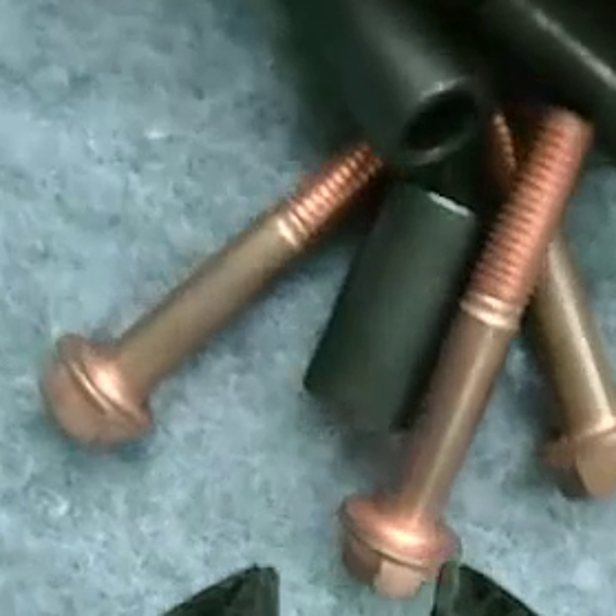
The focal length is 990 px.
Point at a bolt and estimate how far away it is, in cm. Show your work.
Pixel: (400, 539)
Opposite edges: (371, 582), (566, 204)
Size in pixels = √((566 − 371)² + (582 − 204)²) = 425 px
Physical size ≈ 6.3 cm
Depth = focal length × physical size / size in pixels = 990 × 6.3 / 425 = 14.7 cm
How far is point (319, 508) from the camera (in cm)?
16.5
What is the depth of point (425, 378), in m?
0.149
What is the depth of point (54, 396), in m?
0.151
